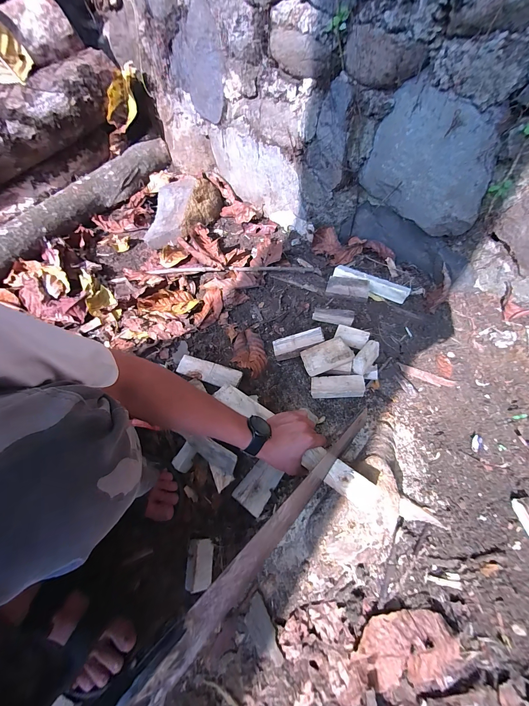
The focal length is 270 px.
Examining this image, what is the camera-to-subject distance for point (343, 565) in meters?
0.43

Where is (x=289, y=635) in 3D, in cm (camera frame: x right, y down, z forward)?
(3.6, 41.5, 40.0)

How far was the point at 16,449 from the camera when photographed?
0.15 meters

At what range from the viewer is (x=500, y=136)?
45.9 centimetres

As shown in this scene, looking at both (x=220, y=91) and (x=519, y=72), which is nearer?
(x=519, y=72)

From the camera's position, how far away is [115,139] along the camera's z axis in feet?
3.22

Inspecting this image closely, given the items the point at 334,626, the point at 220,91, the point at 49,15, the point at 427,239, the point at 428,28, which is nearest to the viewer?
the point at 334,626

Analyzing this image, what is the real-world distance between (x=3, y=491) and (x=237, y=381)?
467 mm

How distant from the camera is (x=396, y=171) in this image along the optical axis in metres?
0.59

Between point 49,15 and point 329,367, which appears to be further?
point 49,15

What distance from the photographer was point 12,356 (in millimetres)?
203

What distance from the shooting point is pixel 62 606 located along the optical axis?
1.350 ft

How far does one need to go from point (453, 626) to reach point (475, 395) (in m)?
0.38

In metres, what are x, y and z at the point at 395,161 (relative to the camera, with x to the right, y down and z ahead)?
(0.281, -0.410, 0.583)

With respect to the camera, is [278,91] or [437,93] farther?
[278,91]

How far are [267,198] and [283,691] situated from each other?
1.09m

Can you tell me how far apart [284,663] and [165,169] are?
4.667 ft

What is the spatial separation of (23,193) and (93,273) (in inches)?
16.44

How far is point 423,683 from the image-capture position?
377 mm

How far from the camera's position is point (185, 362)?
63.8 cm

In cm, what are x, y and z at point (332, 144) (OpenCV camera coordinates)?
(15.6, -47.9, 62.6)

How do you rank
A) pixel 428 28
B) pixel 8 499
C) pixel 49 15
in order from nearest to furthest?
pixel 8 499, pixel 428 28, pixel 49 15

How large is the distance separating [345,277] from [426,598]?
0.63 metres
